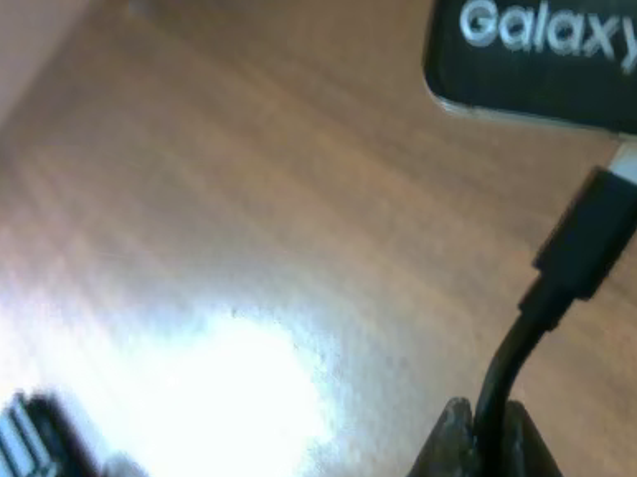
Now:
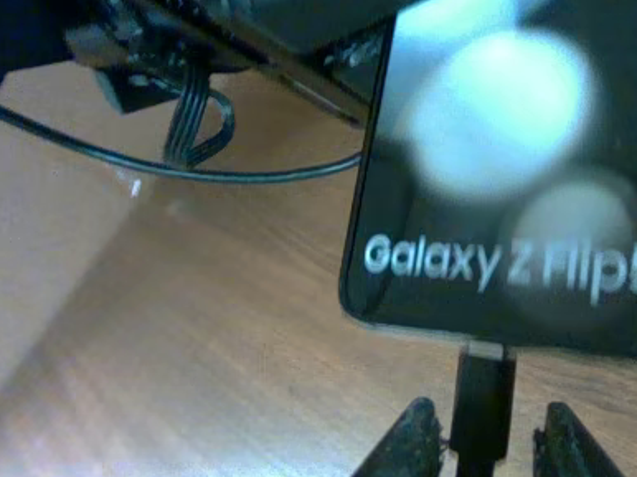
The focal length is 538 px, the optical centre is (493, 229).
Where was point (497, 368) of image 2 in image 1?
moved
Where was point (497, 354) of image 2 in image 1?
moved
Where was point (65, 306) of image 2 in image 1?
[19, 103]
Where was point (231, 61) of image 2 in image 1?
moved
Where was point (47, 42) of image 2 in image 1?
moved
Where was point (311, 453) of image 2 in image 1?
[263, 262]
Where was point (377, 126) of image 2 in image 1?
moved
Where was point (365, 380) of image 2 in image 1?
[319, 201]
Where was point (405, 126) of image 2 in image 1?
out of view
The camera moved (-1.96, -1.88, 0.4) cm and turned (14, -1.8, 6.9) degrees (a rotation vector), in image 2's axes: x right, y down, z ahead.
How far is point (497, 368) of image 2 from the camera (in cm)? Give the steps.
Match in image 1: it moved, so can't triangulate
Estimated depth ~ 9.8 cm
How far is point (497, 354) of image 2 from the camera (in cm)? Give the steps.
Match in image 1: it moved, so can't triangulate
Estimated depth ~ 9.7 cm
